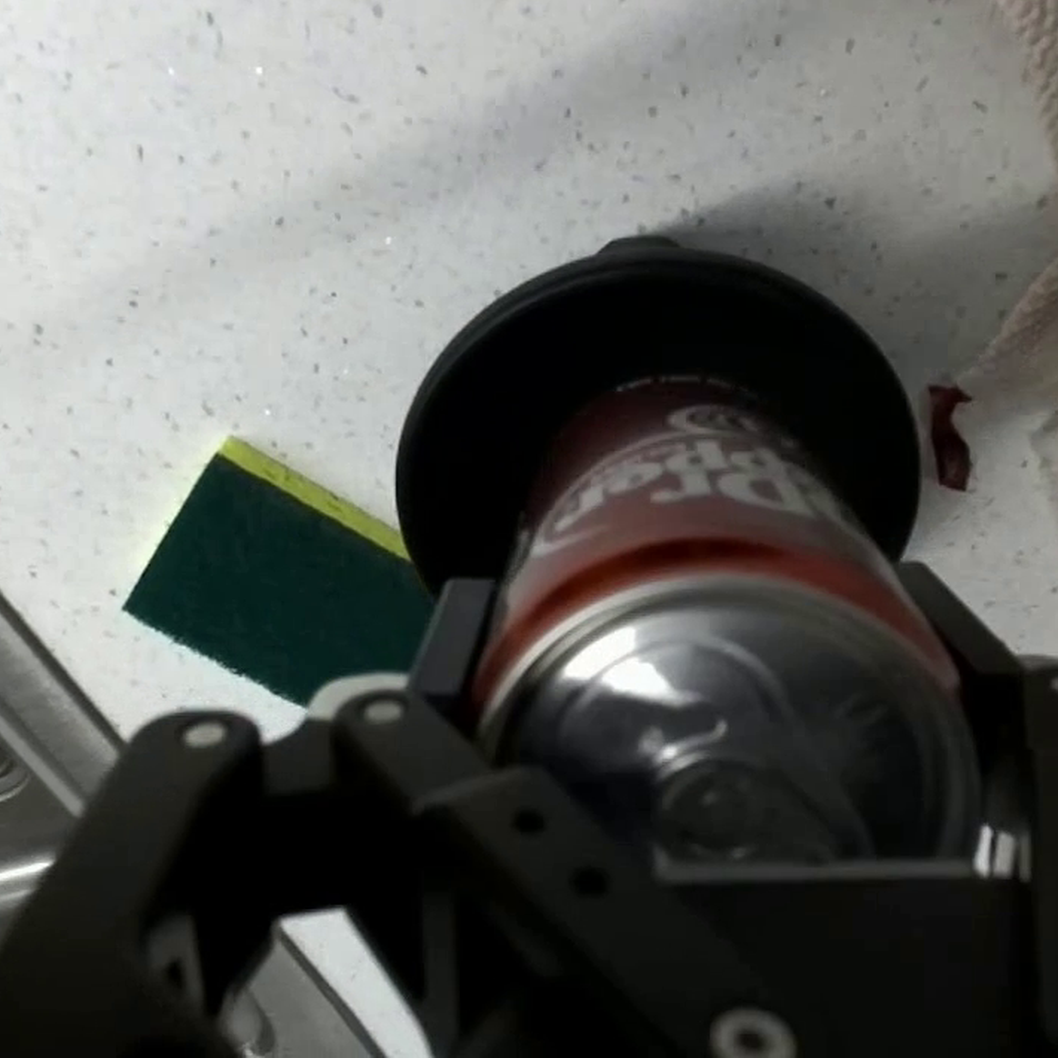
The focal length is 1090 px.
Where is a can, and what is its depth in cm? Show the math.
Pixel: (719, 668)
Edges: (495, 615), (925, 623)
Size in pixels = √((925 − 495)² + (623 − 615)²) = 430 px
Actual size ≈ 5.1 cm
Distance from the camera = focal length × actual size ÷ size in pixels = 1090 × 5.1 ÷ 430 = 12.9 cm
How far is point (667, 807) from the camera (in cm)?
12.0
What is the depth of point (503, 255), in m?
0.29
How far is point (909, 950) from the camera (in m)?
0.09
